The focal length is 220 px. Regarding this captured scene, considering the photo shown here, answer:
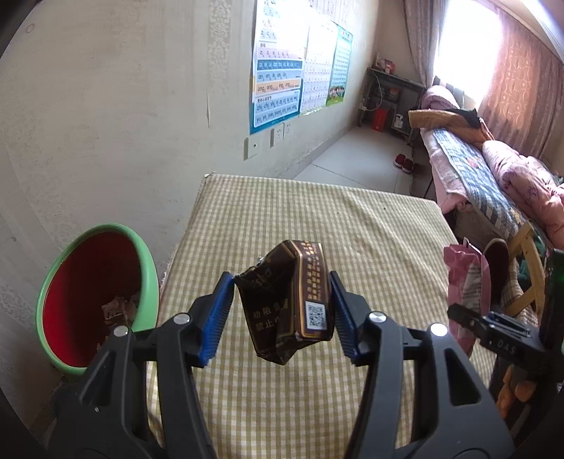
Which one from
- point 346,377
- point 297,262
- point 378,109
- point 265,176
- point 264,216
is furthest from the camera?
point 378,109

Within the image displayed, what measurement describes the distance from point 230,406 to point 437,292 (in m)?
0.336

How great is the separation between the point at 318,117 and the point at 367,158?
601mm

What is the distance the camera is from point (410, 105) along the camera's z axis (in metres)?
1.909

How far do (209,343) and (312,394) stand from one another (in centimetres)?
18.5

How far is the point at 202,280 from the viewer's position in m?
0.269

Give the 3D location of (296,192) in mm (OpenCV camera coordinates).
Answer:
(31, -60, 418)

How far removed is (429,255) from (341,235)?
0.593 feet

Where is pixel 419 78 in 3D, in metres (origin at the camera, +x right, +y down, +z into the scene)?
(1.591, -1.655, 1.681)

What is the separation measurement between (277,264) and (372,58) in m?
2.619

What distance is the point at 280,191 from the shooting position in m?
0.415

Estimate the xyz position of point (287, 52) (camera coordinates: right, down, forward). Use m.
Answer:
(0.027, -0.673, 0.661)

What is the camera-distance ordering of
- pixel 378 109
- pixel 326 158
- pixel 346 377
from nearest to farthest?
pixel 346 377 < pixel 326 158 < pixel 378 109

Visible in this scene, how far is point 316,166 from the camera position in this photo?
139.7 cm

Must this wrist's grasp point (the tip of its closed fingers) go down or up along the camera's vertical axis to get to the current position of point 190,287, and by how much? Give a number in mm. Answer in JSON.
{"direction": "down", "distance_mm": 49}

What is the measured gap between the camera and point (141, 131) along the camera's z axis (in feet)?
1.258

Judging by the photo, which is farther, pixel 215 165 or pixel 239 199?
pixel 215 165

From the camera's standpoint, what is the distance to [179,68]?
1.230 ft

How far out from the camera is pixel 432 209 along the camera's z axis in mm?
427

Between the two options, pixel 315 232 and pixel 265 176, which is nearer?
pixel 315 232

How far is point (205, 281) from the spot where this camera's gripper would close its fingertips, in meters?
0.175

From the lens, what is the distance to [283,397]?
0.175m

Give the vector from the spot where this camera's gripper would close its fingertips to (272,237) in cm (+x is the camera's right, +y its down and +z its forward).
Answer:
(-1.2, -1.4, 20.4)

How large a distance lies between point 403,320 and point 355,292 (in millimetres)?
84

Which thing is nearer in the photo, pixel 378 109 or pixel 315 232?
pixel 315 232

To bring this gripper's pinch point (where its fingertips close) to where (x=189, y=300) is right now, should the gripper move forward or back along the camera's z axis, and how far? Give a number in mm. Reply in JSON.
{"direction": "forward", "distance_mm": 115}

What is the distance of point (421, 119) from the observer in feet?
3.848
